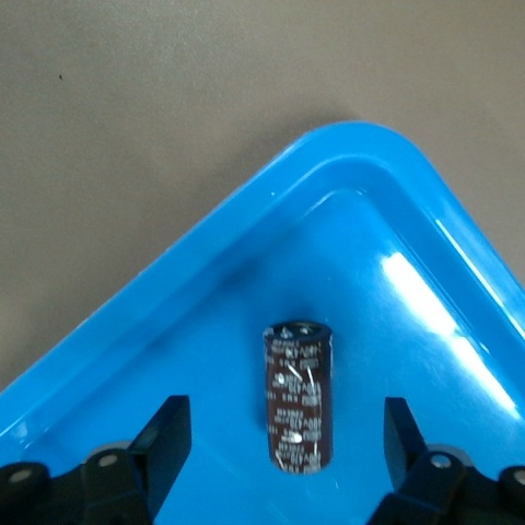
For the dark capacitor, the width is 2.8 cm.
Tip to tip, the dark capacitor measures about 6.6 cm.
